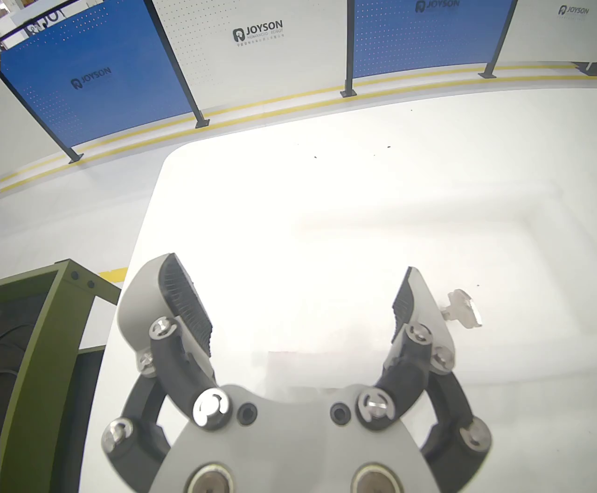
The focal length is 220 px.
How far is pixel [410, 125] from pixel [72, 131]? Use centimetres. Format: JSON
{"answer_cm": 295.7}

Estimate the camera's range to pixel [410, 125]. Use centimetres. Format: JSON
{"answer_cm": 32.8}

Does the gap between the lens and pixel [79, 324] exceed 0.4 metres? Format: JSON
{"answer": false}

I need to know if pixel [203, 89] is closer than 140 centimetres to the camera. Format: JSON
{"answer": false}

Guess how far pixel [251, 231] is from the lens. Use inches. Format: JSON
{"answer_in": 9.6}

